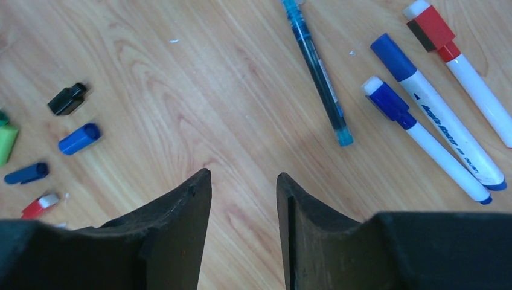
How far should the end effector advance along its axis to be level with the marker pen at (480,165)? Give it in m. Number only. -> 0.011
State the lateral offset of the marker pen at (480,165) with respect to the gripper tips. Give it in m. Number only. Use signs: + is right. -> 0.148
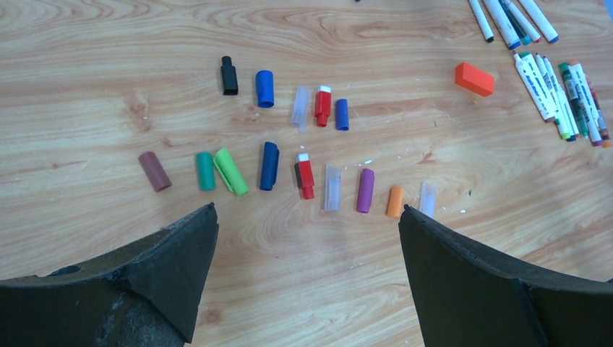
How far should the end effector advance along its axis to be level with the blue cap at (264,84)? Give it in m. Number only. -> 0.160
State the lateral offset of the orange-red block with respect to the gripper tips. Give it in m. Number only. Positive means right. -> 0.198
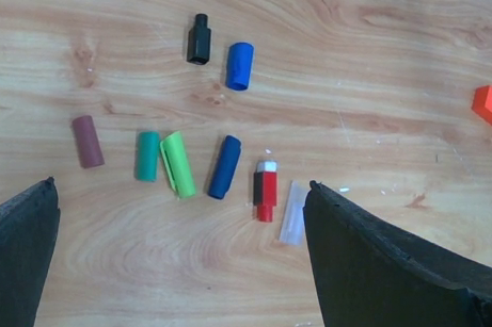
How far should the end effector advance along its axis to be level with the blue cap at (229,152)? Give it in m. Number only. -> 0.103
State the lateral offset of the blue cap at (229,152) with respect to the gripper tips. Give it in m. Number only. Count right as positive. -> 0.029
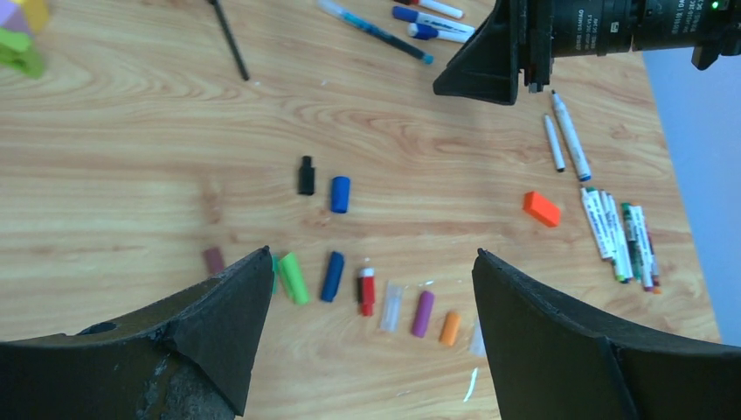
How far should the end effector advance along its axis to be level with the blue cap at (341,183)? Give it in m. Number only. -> 0.150
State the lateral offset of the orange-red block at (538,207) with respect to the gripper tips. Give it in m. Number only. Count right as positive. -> 0.196
